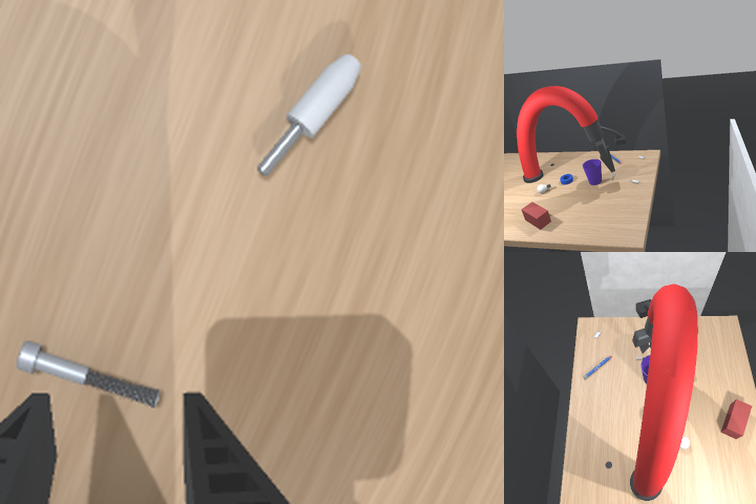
distance the point at (x=304, y=301) and the plug near (x=315, y=107)
In millimeters, please. Answer in JSON.
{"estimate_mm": 58}
Kindly provide the distance between the point at (x=452, y=47) and the bolt near (x=80, y=375). In millimeters, please. Answer in JSON.
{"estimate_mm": 158}
From this vantage point, how far off is the bolt near (x=80, y=375) in millimeters? Answer in JSON.
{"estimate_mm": 163}
Where along the depth axis is the plug near (x=315, y=107), counting from the camera in millimeters? Answer in JSON.
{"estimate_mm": 164}
Please determine how far apart the point at (x=446, y=297) and the point at (x=254, y=82) are. In millimeters, please. Answer in JSON.
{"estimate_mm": 93}
How far apart are the point at (x=183, y=297) and the point at (x=346, y=226) in real space, point to point in millimeters? Answer in JSON.
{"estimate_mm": 54}
How far off is the point at (x=183, y=297) from whoever took this picture in millimeters? Answer in JSON.
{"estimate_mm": 173}
How much distance separates the camera from the point at (x=446, y=297) in millimeters? Answer in JSON.
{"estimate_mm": 186}
